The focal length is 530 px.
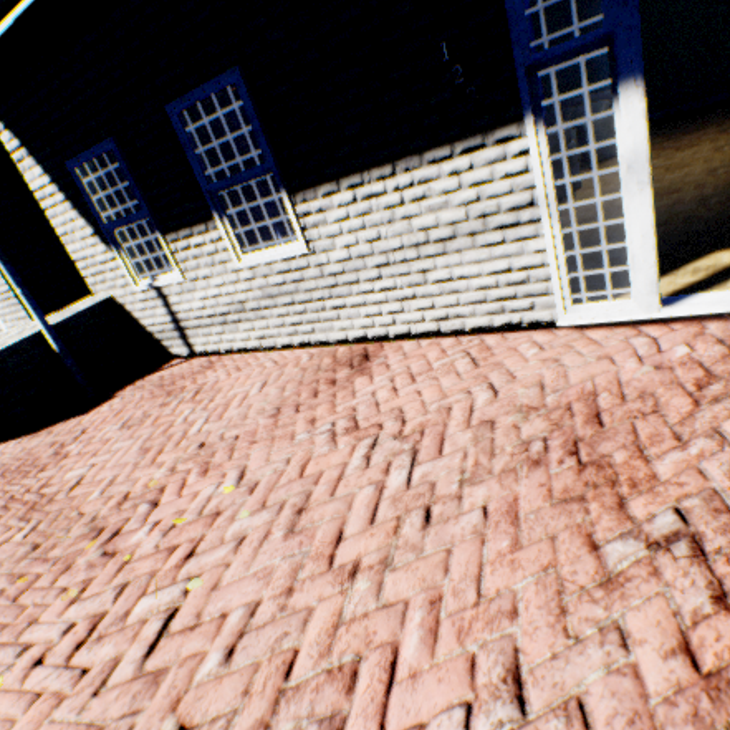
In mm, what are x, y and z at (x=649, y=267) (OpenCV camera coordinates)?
(1996, -666, 3774)

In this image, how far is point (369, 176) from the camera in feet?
15.1

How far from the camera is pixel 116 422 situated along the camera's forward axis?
5697 mm

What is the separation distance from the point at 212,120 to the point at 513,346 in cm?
372

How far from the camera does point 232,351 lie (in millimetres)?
7064

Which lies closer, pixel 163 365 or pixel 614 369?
pixel 614 369

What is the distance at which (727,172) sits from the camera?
6.48 meters

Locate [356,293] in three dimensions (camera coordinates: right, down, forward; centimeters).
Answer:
(-8, -67, 527)

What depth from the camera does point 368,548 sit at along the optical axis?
2.68 metres

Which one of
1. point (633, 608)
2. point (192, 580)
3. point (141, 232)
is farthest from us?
point (141, 232)

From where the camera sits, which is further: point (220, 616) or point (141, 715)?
point (220, 616)

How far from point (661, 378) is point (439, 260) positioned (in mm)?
2040

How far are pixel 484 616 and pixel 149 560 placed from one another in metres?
2.13

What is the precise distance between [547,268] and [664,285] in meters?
0.99

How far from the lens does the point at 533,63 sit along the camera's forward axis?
143 inches

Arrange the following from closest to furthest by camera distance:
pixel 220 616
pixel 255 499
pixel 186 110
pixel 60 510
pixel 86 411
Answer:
pixel 220 616 → pixel 255 499 → pixel 60 510 → pixel 186 110 → pixel 86 411

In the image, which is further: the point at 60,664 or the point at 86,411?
the point at 86,411

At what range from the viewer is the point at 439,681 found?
6.20 ft

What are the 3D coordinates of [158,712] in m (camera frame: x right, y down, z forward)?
(-0.89, 1.49, 2.14)

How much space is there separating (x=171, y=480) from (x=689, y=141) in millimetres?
9212

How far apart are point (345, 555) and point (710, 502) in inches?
68.4

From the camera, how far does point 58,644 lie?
272 cm

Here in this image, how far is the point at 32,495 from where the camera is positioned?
4589mm
